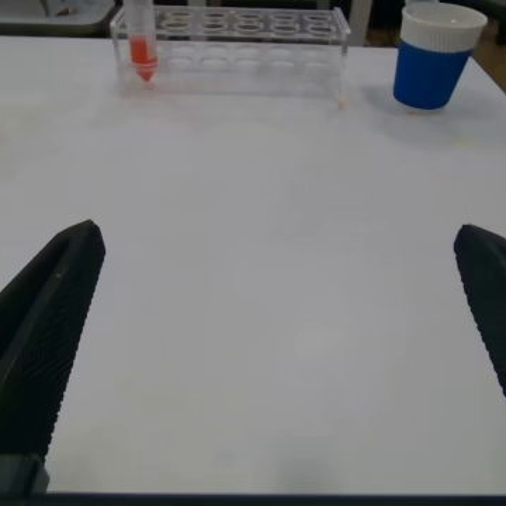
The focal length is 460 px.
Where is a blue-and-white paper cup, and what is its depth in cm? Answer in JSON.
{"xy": [440, 26], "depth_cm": 41.3}
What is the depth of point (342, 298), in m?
0.30
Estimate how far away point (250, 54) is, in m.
0.48
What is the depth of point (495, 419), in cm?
24.1
